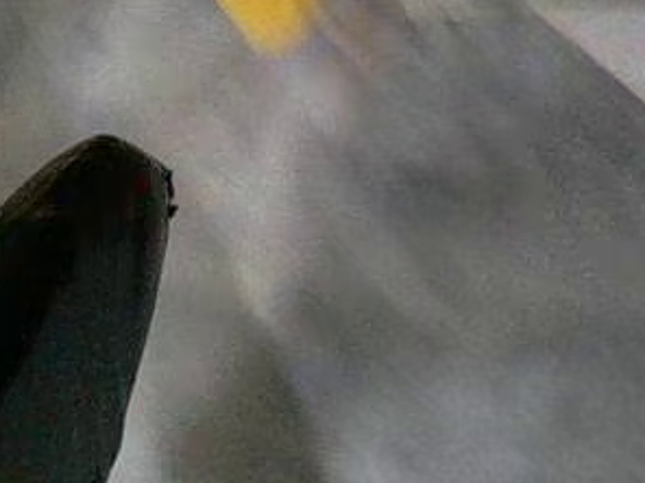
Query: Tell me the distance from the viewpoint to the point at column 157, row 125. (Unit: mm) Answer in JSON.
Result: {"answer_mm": 690}
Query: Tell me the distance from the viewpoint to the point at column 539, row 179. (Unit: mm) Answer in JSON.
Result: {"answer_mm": 651}
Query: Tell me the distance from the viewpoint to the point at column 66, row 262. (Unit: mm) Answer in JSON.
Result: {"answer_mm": 75}
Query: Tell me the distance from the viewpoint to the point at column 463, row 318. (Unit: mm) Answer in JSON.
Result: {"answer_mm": 632}
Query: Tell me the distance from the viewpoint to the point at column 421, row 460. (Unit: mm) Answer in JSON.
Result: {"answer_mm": 619}
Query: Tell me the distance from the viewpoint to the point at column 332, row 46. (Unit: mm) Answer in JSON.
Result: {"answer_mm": 692}
